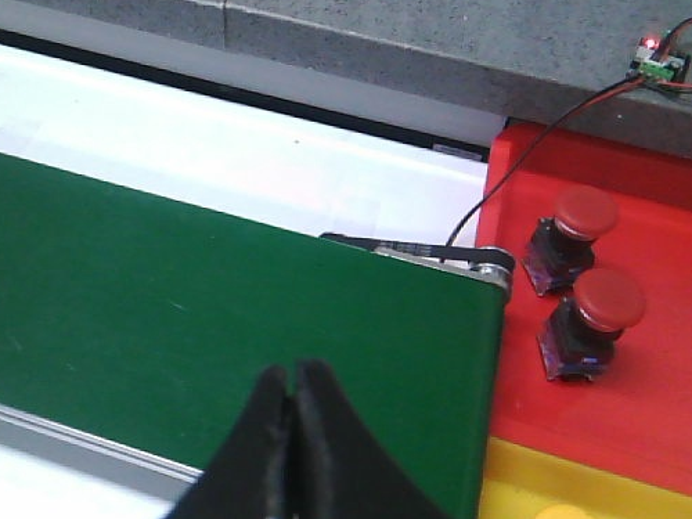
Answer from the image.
Say how far the tool tip is from the red button at (611, 302). Approximately 30.4 centimetres.
Looking at the image, how far left or right of the fingertips is the red tray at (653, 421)? 21.2 centimetres right.
vertical offset, wrist-cam image, gripper line to the red tray 17.6 centimetres down.
Range to the red tray? Approximately 40.6 centimetres.
